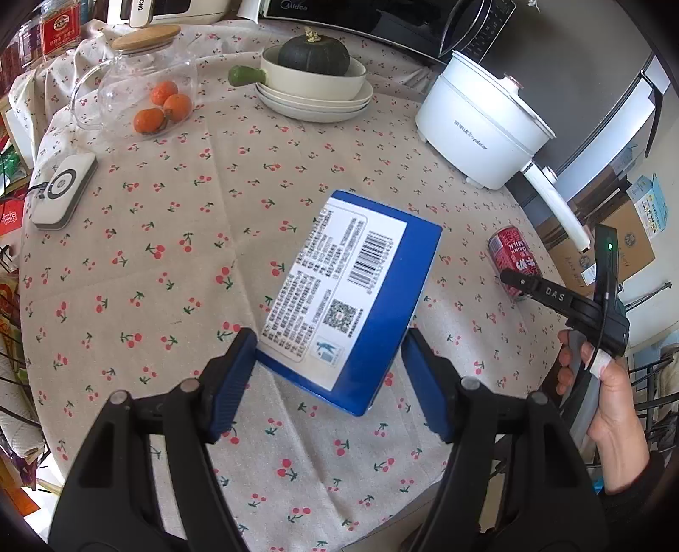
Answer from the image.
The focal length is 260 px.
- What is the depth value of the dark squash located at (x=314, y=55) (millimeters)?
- 251 mm
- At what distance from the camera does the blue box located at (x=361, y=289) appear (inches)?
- 4.0 in
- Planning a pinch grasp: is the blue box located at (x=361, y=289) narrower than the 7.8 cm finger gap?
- yes
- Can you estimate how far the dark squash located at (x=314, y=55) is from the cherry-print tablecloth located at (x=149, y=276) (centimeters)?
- 31.2 cm
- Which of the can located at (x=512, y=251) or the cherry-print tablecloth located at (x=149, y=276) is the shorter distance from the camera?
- the cherry-print tablecloth
